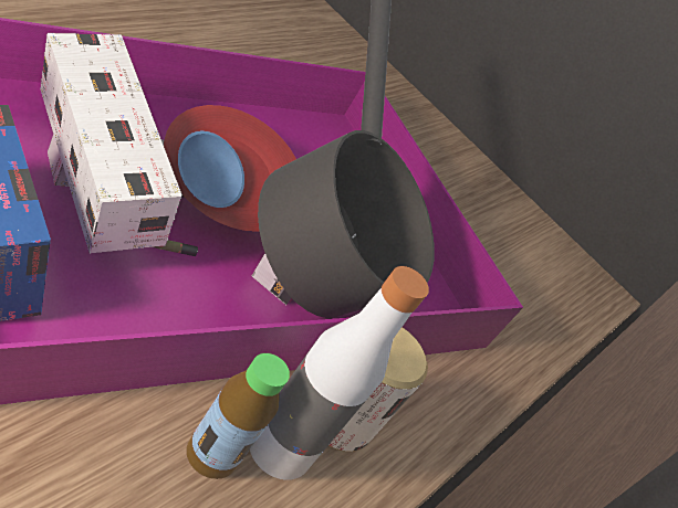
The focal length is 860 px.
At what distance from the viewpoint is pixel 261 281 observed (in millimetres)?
884

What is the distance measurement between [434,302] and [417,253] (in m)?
0.11

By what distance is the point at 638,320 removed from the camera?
2.53 m

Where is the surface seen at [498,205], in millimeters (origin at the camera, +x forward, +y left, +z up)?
(1224, -226, 68)

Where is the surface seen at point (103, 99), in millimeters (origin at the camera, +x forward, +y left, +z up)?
(790, 214, 140)

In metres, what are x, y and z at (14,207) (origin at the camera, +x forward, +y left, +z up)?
(0.670, 0.249, 0.036)

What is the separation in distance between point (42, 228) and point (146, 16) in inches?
21.85

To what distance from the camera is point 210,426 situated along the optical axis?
0.68 m

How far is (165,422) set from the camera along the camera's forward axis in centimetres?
72.6

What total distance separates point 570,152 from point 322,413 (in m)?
0.70

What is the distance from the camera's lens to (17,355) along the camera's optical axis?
628 mm

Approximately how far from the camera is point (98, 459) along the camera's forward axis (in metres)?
0.68

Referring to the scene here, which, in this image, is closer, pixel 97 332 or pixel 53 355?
pixel 53 355

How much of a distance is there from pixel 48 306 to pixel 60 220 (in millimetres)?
107

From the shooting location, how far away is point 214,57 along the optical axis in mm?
1017

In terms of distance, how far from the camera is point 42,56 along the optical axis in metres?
0.92

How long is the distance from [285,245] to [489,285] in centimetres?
28.2

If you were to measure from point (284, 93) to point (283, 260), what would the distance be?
1.193ft

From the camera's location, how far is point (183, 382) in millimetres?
760

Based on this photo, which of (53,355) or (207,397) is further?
(207,397)
